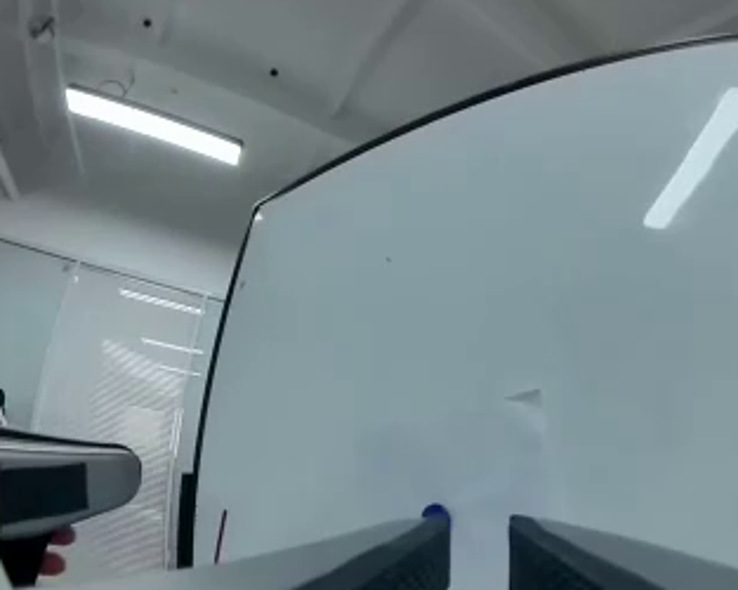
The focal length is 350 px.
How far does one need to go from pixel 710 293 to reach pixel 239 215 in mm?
3869

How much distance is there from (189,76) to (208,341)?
216.0 cm

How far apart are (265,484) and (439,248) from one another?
40.8cm

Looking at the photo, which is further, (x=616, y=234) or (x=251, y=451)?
(x=251, y=451)

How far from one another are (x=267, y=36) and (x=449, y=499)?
3230 mm

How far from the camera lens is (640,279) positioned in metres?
0.260

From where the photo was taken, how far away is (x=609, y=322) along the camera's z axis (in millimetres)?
264

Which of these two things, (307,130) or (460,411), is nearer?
(460,411)

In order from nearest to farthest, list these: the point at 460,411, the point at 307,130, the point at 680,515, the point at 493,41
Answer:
the point at 680,515
the point at 460,411
the point at 493,41
the point at 307,130

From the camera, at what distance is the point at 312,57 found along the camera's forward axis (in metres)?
2.664

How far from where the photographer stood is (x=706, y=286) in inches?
8.52

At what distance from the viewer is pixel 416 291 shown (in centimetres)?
43.0

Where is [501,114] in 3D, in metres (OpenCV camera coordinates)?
(0.180, -0.271, 0.477)

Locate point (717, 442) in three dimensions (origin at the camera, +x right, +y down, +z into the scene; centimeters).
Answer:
(25.3, 10.6, 16.7)

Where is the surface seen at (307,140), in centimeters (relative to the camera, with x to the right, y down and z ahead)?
(-58.2, -137.6, 321.5)

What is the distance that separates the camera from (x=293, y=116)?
2976mm

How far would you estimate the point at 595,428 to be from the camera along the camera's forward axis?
23.6 cm

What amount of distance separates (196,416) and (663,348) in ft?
10.882

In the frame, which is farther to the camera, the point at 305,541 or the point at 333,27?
the point at 333,27

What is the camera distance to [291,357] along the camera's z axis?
21.41 inches

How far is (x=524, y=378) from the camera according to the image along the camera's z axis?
0.971 ft

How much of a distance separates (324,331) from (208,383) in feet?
1.123

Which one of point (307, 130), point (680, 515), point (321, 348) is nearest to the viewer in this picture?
point (680, 515)
